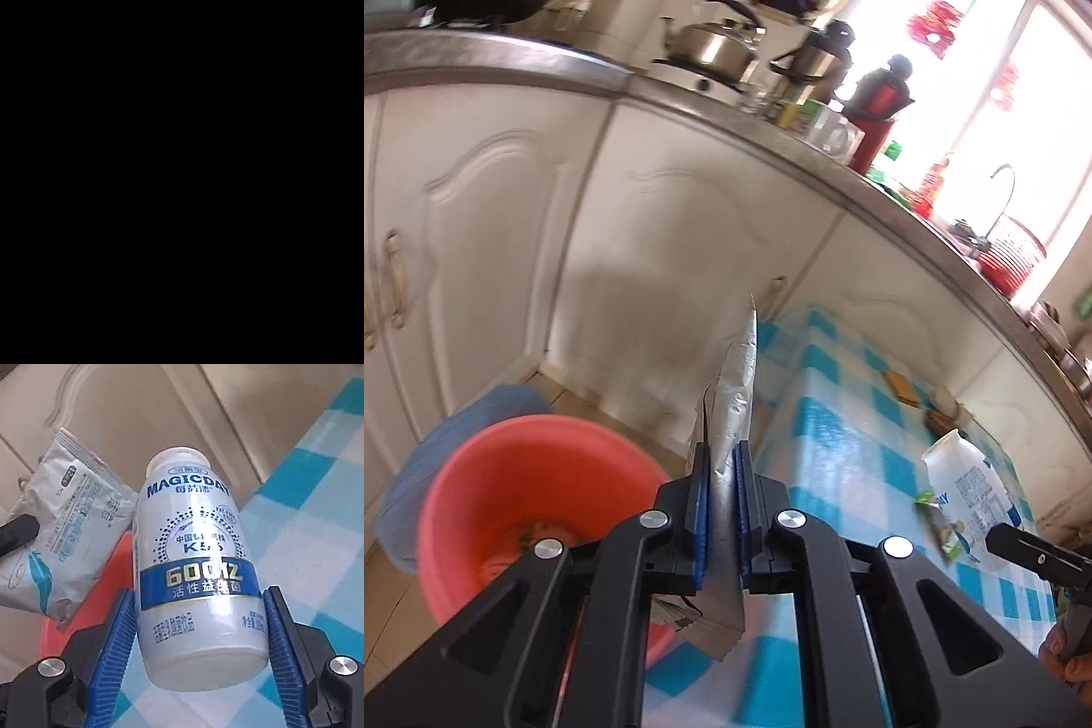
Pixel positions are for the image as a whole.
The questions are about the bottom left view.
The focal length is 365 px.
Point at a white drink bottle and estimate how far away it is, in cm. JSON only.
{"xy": [197, 570], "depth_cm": 10.2}
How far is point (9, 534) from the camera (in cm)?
22.5
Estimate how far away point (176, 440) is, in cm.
78.3
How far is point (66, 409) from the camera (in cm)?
60.8
